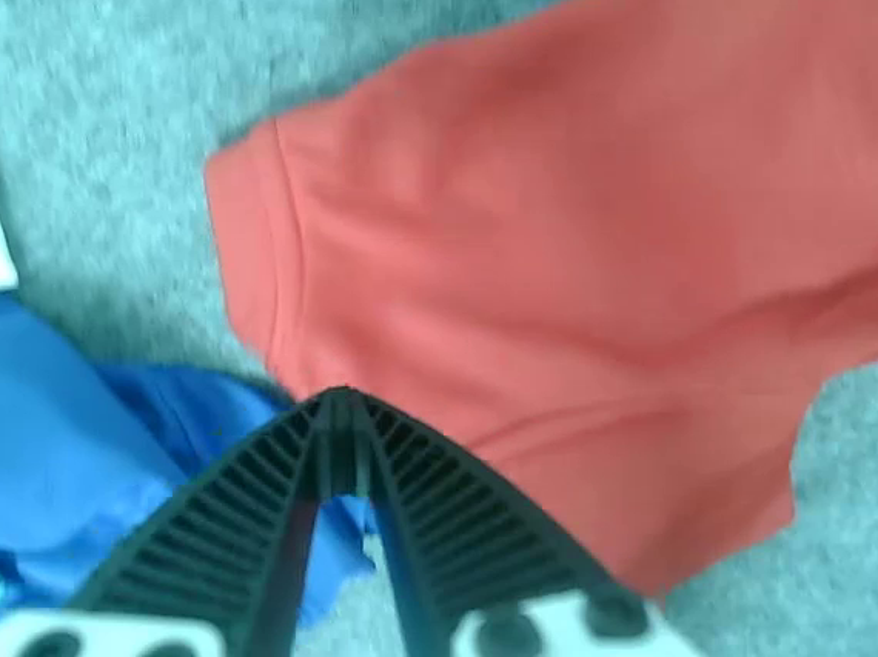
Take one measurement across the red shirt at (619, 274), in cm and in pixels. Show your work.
Real span: about 19.3 cm
Edge pixels: (520, 23), (729, 552)
Span in the image = sqrt((729 - 520)^2 + (552 - 23)^2) = 569 px
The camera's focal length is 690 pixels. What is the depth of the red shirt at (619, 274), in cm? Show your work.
Distance = focal length * real span / span in the image = 690 * 19.3 / 569 = 23.4 cm
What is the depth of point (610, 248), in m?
0.224
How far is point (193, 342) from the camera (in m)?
0.238
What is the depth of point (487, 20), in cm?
21.3
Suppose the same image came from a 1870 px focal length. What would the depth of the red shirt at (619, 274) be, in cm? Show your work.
Distance = focal length * real span / span in the image = 1870 * 19.3 / 569 = 63.4 cm
